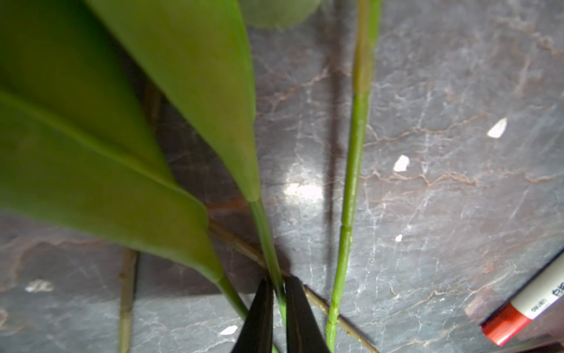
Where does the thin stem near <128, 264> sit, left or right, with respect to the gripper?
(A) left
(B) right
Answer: A
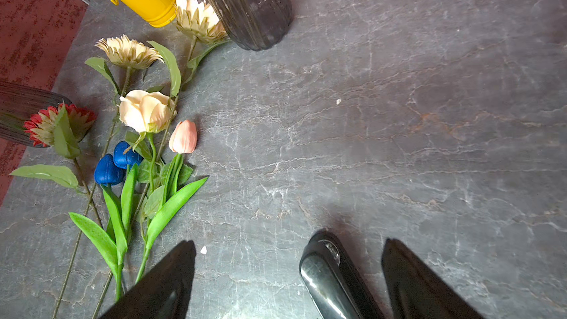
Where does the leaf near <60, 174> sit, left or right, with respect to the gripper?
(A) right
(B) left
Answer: B
